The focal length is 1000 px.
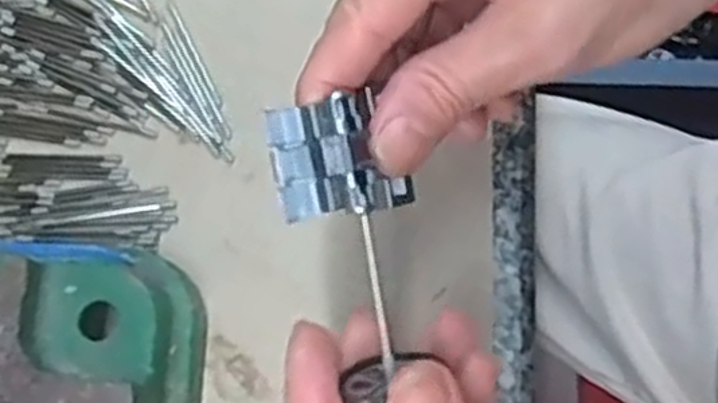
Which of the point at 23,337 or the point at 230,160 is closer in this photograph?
the point at 23,337

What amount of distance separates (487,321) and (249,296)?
0.249 ft

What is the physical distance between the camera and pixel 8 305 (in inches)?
11.18

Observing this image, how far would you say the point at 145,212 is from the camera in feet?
1.079

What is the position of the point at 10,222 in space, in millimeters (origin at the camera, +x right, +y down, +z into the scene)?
(-114, 7, 329)

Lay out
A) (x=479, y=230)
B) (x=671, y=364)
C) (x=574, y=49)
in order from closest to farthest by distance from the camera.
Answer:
(x=574, y=49)
(x=479, y=230)
(x=671, y=364)

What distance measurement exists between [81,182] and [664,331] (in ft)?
1.053

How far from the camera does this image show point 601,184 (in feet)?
1.748

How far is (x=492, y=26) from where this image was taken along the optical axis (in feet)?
0.801

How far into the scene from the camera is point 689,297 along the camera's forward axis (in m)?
0.511

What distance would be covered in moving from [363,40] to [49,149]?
0.143 m

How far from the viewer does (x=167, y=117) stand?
336 mm

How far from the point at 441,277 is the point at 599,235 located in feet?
0.796

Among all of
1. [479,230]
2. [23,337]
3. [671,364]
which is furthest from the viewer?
[671,364]

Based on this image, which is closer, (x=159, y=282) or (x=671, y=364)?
(x=159, y=282)

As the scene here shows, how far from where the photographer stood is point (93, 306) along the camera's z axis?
297 millimetres

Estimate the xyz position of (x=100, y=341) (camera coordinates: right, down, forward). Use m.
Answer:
(-0.076, 0.041, 0.295)

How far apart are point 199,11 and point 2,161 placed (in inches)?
3.31

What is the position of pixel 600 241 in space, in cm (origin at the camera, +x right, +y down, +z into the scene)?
(12.9, 2.1, 53.4)

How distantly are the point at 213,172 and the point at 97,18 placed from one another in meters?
0.070

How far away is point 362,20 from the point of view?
0.242 metres

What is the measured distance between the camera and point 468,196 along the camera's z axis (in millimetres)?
323
